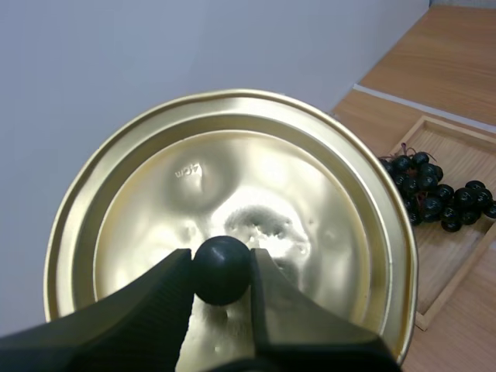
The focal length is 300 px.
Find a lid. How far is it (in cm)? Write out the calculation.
Pixel: (253, 167)
Edges: (66, 194), (412, 236)
Size in pixels = √((412 - 66)² + (236 - 194)²) = 349 px
True size ≈ 16.1 cm
Depth = focal length × true size / size in pixels = 300 × 16.1 / 349 = 13.8 cm
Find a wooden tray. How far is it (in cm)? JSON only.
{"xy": [463, 151], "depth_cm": 41.6}
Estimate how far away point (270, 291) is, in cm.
7.9
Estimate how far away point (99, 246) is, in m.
0.15
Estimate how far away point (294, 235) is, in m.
0.14
